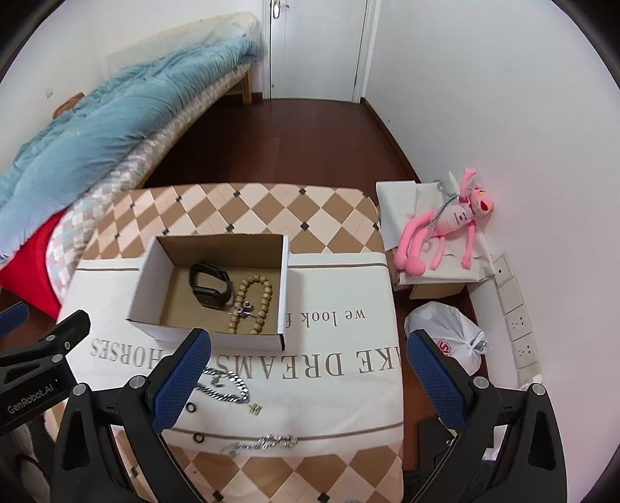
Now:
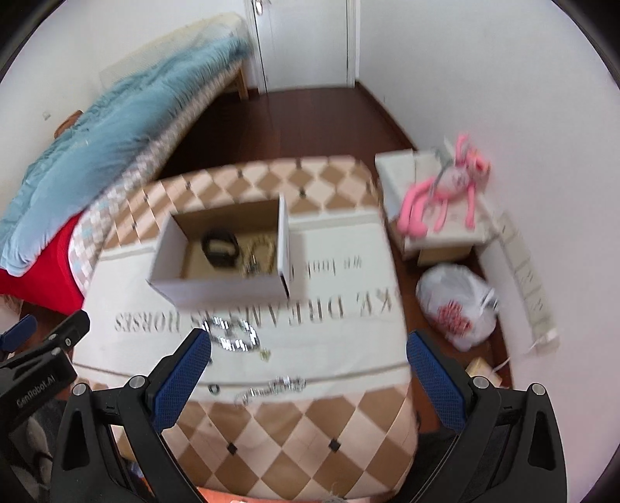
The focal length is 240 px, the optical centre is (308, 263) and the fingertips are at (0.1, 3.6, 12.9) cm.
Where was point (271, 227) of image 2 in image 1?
[268, 267]
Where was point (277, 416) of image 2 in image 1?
[266, 470]
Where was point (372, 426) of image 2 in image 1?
[362, 481]
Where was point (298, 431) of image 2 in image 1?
[288, 485]
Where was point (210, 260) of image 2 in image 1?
[198, 297]
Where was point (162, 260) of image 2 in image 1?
[143, 292]
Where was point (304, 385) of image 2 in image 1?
[296, 442]
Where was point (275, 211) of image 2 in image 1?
[276, 252]
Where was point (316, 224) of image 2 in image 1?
[318, 266]
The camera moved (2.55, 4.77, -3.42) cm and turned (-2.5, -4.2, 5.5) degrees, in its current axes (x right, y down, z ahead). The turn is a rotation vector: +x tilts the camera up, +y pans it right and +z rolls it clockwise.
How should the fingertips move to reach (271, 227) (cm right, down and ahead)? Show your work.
In image 1: (268, 267)
Lens distortion: small
Without the rotation = (268, 267) rotated by (2.5, 4.2, -5.5) degrees = (286, 259)
Disparity in y = 259 - 227 = 32 px
Pixels from centre = 259 - 263 = -4 px
Depth = (focal length * move down - pixels from centre * move ahead) / disparity = (240 * 4.77 - (-4) * (-3.42)) / 32 = (1144.8 - 13.68) / 32 = 1131.12 / 32 = 35.3 cm
Right of the camera = (x - centre x) * depth / focal length = (271 - 308) * 35.3 / 240 = -5.4 cm
Down from the camera = (y - centre y) * depth / focal length = (227 - 263) * 35.3 / 240 = -5.3 cm
Offset = (right, down, depth) - fingertips = (-5.4, -5.3, 35.3) - (0.1, 3.6, 12.9) = (-5.5, -8.9, 22.4) cm
Between the fingers? no
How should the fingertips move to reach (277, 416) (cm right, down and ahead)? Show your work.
In image 1: (266, 470)
Lens distortion: too large to triangulate
Estimated depth ~ 23.4 cm
Right of the camera ~ -3.5 cm
Down from the camera ~ 17.8 cm
Offset = (right, down, depth) - fingertips = (-3.5, 17.8, 23.4) - (0.1, 3.6, 12.9) = (-3.6, 14.2, 10.5) cm
Between the fingers? no
